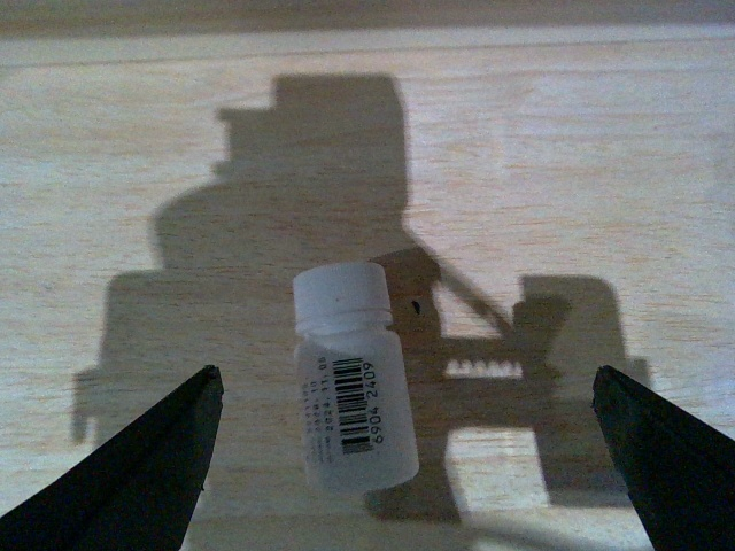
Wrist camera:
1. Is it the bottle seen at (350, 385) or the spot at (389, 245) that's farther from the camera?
the spot at (389, 245)
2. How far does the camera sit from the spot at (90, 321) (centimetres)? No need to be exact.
15 cm
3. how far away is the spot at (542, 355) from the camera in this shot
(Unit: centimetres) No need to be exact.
14 cm
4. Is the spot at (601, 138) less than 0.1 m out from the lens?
no
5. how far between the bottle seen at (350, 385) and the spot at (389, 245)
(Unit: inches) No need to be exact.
2 in
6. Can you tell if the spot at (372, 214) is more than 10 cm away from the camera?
yes
